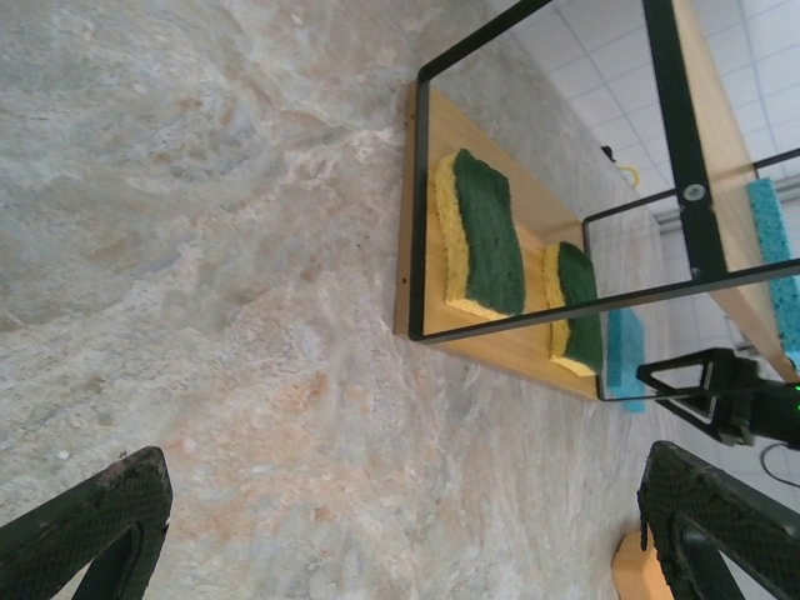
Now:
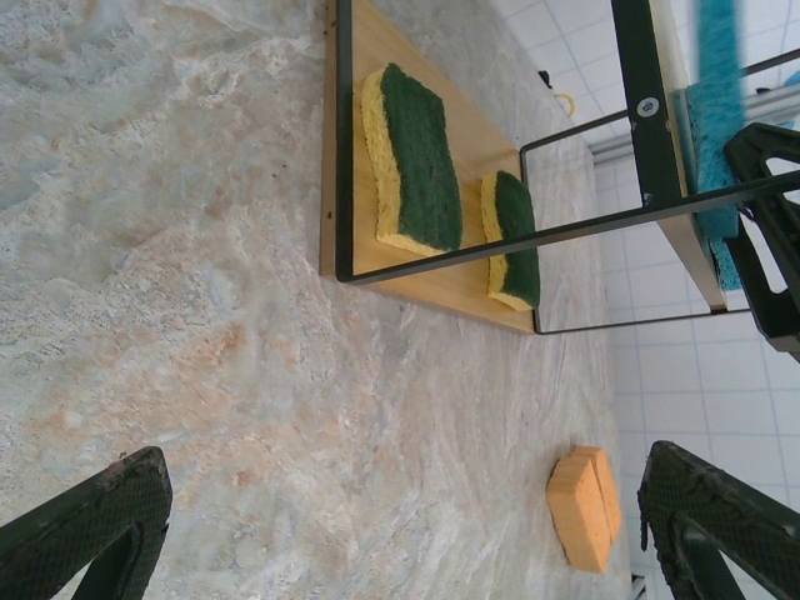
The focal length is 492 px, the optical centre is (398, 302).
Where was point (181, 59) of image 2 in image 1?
[290, 151]
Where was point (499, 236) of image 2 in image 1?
[561, 303]
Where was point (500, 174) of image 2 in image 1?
[563, 245]
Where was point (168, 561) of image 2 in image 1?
[252, 582]
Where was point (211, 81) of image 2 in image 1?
[312, 168]
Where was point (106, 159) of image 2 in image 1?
[229, 232]
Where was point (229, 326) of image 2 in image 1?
[315, 375]
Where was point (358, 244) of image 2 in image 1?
[428, 307]
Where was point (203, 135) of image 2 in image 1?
[303, 212]
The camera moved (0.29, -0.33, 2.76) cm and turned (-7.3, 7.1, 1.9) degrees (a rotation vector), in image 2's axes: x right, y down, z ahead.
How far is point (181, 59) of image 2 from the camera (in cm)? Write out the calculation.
In image 1: (290, 151)
Lens distortion: small
Corrected for the turn = (290, 151) rotated by (7.3, -7.1, -1.9) degrees = (210, 77)
Shift in x = 210 - 181 = 29 px
Pixels from centre = 210 - 398 = -188 px
Depth = (focal length * move right - pixels from centre * move ahead) / shift = (492 * 0.29 - (-188) * 2.76) / 29 = (142.68 - (-518.88)) / 29 = 661.56 / 29 = 22.8 cm
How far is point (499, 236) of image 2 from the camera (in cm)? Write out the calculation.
In image 1: (561, 303)
Lens distortion: small
Corrected for the turn = (561, 303) rotated by (7.3, -7.1, -1.9) degrees = (496, 237)
Shift in x = 496 - 499 = -3 px, too small to triangulate
Depth ≈ 41.8 cm
